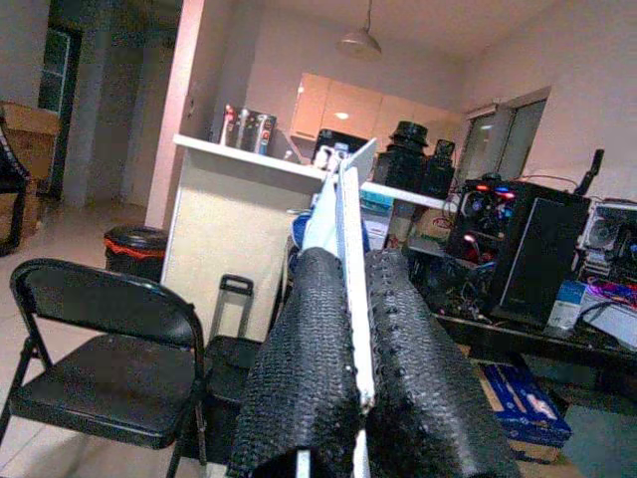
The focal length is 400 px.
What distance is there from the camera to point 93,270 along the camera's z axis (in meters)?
0.774

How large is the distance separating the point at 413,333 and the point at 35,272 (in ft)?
3.031

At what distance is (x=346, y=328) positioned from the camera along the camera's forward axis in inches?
2.59

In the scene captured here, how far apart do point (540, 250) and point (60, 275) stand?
109.7 centimetres

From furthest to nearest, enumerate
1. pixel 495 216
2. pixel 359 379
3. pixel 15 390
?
pixel 495 216
pixel 15 390
pixel 359 379

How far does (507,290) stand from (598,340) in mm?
306

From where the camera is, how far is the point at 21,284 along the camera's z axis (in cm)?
79.5

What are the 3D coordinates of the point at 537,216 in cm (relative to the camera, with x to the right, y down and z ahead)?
(54.4, -4.4, 100.0)

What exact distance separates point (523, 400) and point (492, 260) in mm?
385

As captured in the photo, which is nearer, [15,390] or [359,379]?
[359,379]

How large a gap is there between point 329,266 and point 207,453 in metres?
1.246

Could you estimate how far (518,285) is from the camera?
103.9 cm

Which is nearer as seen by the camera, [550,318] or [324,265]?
[324,265]

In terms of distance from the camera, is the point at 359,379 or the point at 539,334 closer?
the point at 359,379

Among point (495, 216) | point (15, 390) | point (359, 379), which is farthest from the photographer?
point (495, 216)

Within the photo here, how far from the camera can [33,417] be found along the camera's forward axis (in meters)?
0.815

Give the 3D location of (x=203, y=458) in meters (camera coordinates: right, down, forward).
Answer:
(-0.312, 0.603, 1.078)

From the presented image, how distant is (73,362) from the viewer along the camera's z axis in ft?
3.076

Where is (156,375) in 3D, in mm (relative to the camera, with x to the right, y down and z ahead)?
(-388, 337, 956)

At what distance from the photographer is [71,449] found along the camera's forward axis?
3.449ft

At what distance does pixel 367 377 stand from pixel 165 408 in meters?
0.950

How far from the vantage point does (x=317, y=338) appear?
6.3 cm

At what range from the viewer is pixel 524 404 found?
104.8 cm
